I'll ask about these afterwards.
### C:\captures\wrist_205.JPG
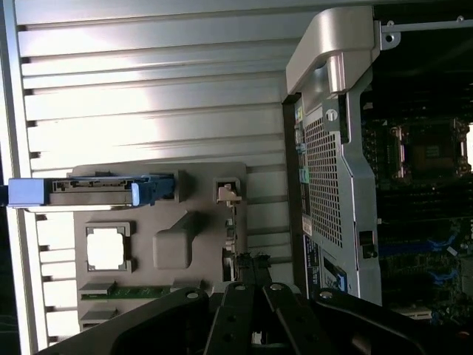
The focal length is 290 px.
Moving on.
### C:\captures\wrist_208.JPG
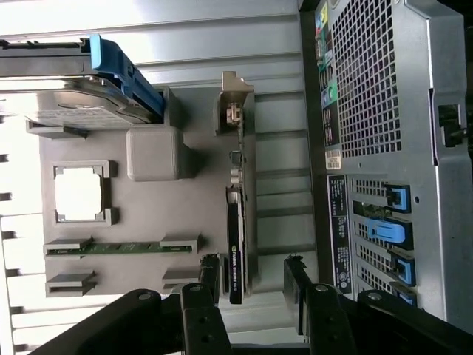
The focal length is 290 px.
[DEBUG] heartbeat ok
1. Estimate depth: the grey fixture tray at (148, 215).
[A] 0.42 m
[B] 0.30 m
B
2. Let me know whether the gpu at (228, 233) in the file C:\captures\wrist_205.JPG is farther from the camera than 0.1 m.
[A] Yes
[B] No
A
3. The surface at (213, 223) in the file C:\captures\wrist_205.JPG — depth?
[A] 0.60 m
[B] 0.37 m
B
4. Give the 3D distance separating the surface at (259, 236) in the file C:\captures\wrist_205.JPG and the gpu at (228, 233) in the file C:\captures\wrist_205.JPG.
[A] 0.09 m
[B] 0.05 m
A
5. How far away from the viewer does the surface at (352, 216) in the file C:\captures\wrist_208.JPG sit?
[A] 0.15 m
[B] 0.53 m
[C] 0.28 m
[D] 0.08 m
C
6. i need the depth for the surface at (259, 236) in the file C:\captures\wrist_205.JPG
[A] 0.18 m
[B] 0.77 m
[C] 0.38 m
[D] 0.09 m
C
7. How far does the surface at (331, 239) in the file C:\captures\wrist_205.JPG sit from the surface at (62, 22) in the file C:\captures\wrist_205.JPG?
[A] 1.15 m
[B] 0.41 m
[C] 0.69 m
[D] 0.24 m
B
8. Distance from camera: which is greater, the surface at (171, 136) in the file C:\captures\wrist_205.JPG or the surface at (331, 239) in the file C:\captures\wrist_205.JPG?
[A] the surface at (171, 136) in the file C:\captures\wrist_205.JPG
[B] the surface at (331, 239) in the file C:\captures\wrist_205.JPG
A
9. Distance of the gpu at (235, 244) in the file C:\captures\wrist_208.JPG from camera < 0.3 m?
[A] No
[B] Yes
B
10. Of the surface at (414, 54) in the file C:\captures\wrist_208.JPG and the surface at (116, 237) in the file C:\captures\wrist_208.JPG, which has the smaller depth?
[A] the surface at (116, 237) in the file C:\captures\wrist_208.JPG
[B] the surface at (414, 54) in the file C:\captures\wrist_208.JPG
B
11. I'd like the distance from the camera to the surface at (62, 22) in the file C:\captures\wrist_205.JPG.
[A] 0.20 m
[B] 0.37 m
B
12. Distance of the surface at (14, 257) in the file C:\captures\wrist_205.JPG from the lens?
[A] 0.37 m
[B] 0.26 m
A
